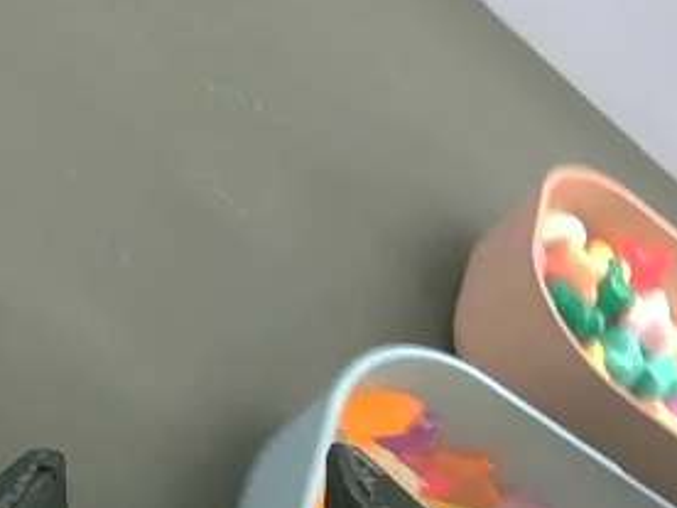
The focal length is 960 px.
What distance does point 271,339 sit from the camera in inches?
10.25

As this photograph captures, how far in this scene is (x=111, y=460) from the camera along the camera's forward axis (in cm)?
20.6

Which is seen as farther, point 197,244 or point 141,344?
point 197,244

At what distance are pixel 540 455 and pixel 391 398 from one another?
0.146ft

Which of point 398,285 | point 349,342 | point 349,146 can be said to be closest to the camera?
point 349,342

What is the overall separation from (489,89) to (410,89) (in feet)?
0.180

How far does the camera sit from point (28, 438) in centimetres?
19.7

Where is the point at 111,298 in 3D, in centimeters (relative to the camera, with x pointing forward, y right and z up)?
(23.5, -5.7, -1.1)

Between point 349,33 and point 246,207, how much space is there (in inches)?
5.05

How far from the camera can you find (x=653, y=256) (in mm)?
350

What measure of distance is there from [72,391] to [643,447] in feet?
0.509

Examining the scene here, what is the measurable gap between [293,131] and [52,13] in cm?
8.7

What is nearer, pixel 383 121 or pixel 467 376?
pixel 467 376

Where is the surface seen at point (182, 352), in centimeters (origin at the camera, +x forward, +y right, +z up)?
(23.8, -3.9, -2.5)

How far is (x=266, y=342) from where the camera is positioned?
258 mm

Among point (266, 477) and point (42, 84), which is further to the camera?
point (42, 84)

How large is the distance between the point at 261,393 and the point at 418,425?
4.5 cm

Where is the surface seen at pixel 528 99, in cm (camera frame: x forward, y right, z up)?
(45.2, 8.2, 6.7)

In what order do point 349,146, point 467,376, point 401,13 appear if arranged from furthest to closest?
point 401,13 → point 349,146 → point 467,376

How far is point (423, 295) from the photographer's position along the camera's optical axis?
31.5 centimetres

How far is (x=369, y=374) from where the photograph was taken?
8.12 inches

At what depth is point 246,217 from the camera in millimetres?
285

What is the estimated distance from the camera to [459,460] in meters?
0.230
